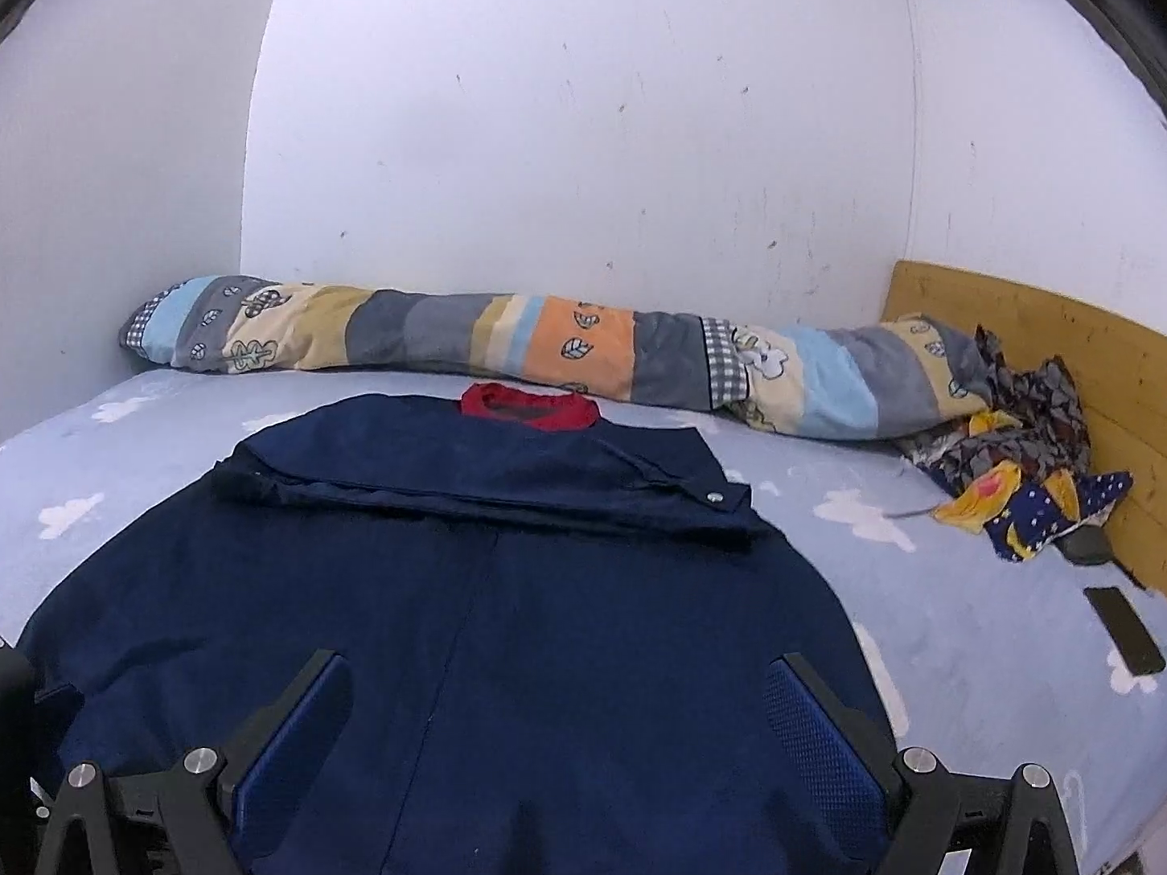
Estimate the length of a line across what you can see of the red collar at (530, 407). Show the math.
True size ≈ 18.0 cm
Endpoints: (461, 399), (599, 416)
Size in the image = √((599 − 461)² + (416 − 399)²) = 139 px
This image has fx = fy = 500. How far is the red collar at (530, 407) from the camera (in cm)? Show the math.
Depth = focal length × true size / size in the image = 500 × 18.0 / 139 = 64.7 cm
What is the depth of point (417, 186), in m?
1.036
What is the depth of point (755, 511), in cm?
42.8
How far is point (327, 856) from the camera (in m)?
0.155
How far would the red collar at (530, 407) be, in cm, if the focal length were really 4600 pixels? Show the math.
Depth = focal length × true size / size in the image = 4600 × 18.0 / 139 = 595.7 cm
